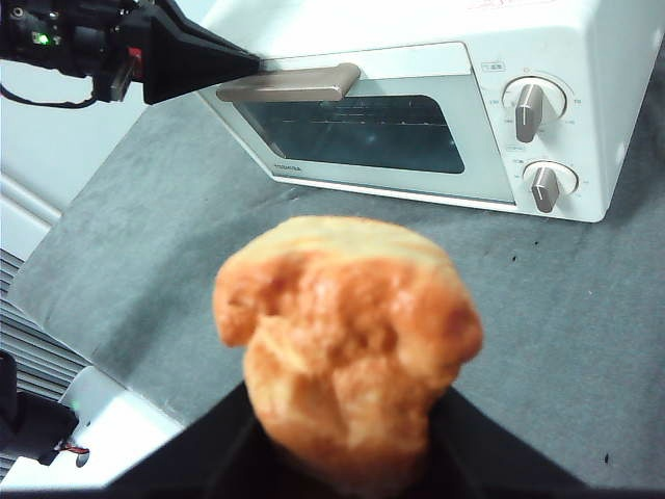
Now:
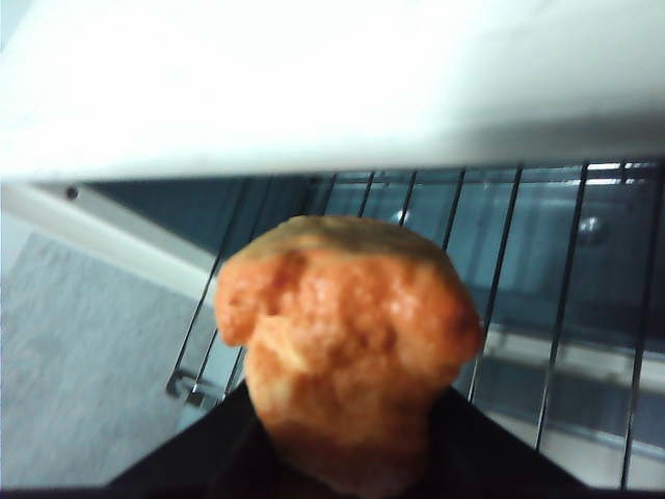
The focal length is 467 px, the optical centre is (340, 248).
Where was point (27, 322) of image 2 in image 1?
[115, 197]
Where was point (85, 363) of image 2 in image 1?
[164, 216]
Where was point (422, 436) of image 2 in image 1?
on the gripper
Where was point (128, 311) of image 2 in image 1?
[197, 188]
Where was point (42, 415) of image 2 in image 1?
[129, 245]
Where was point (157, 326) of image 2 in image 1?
[217, 196]
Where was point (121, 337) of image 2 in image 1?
[191, 202]
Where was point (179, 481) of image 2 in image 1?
on the gripper
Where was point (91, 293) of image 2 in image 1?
[169, 179]
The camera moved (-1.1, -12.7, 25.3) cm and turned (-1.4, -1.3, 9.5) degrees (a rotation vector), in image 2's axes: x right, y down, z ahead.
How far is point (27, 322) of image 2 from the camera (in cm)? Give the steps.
In image 1: (115, 197)
Lens distortion: small
With the camera's turn undone = (115, 197) rotated by (1.4, 1.3, -9.5) degrees = (121, 223)
Shift in y = 223 - 322 = -99 px
Pixels from centre = 223 - 248 = -25 px
Depth = (focal length * move down - pixels from centre * move ahead) / shift = (467 * (-12.7) - (-25) * 25.3) / (-99) = (-5930.9 - (-632.5)) / (-99) = -5298.4 / (-99) = 53.5 cm
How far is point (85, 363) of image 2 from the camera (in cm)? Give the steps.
In image 1: (164, 216)
Lens distortion: small
With the camera's turn undone = (164, 216) rotated by (1.4, 1.3, -9.5) degrees = (172, 233)
Shift in y = 233 - 363 = -130 px
Pixels from centre = 233 - 248 = -15 px
Depth = (focal length * move down - pixels from centre * move ahead) / shift = (467 * (-12.7) - (-15) * 25.3) / (-130) = (-5930.9 - (-379.5)) / (-130) = -5551.4 / (-130) = 42.7 cm
